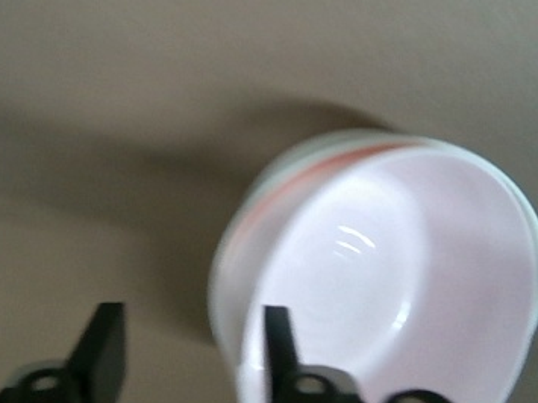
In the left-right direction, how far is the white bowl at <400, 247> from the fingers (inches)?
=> Estimate: 3.0 inches to the right.
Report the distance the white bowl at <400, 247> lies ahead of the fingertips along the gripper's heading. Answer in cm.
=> 6.4 centimeters along the approach axis.
